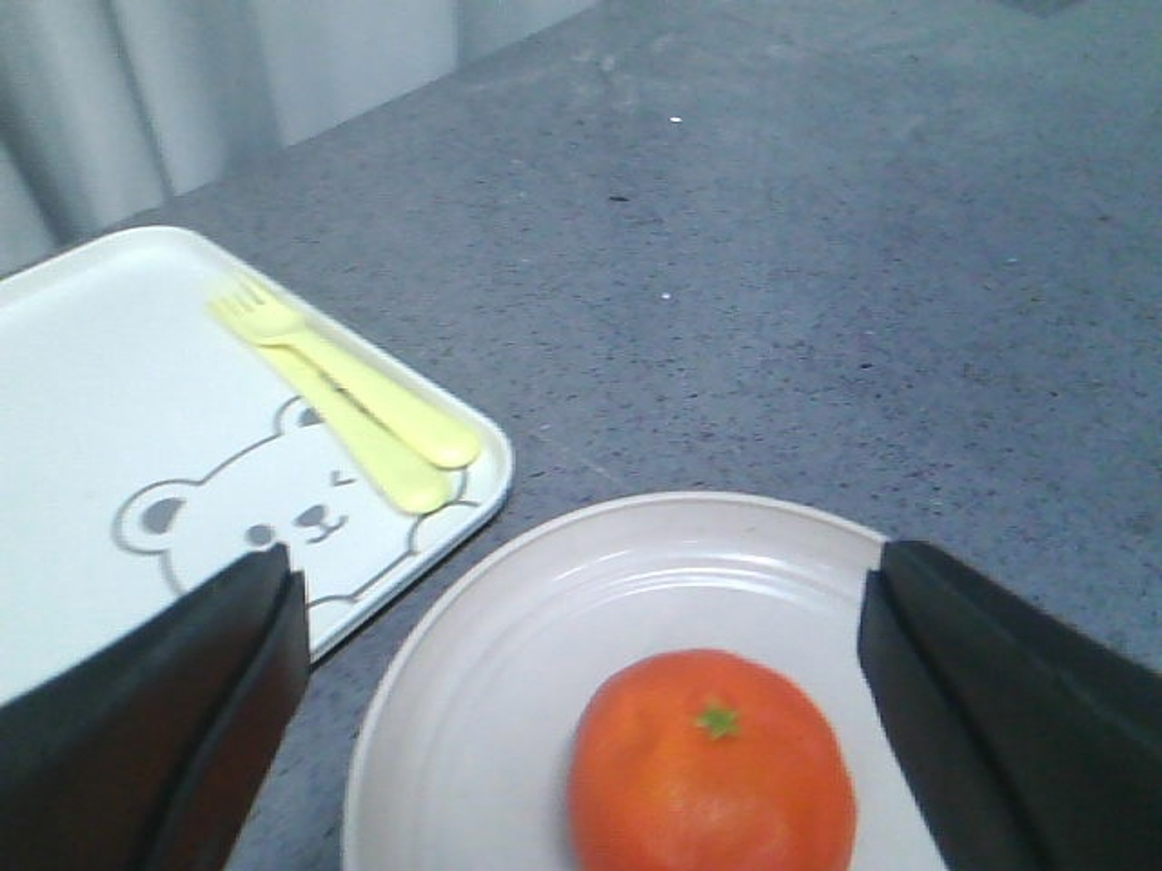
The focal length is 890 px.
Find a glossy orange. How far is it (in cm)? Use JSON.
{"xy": [709, 763], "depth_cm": 19.8}
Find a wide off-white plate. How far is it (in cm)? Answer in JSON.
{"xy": [620, 581], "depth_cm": 29.1}
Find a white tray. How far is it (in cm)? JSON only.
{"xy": [155, 443], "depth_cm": 34.8}
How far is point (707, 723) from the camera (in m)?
0.21
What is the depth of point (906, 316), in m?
0.41
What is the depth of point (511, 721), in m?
0.26
